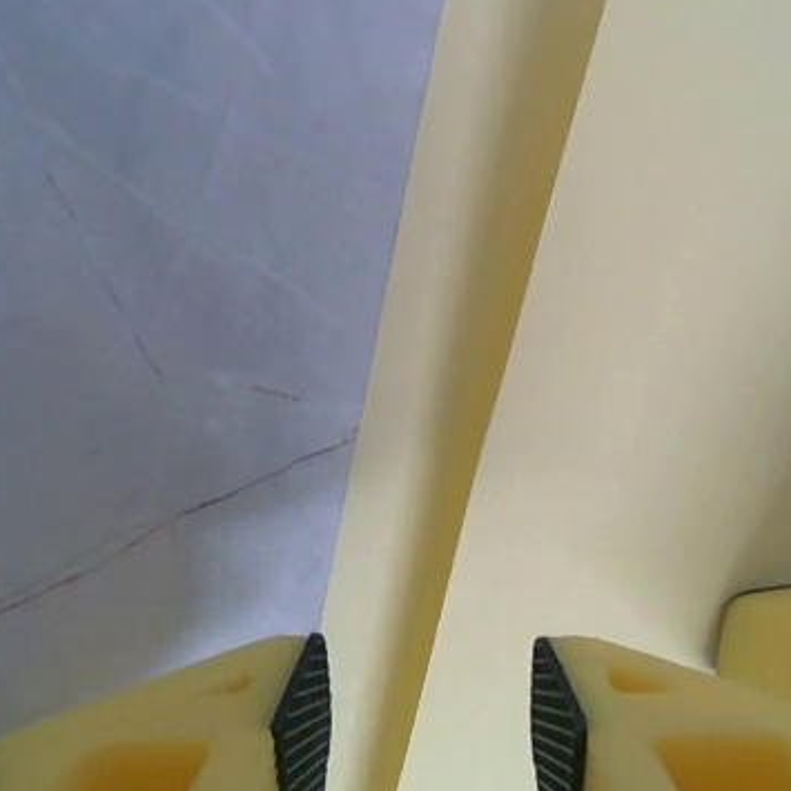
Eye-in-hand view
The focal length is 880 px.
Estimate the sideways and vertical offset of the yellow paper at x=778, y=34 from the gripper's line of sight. Right by 0.049 meters and up by 0.059 meters
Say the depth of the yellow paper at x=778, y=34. 0.122 meters
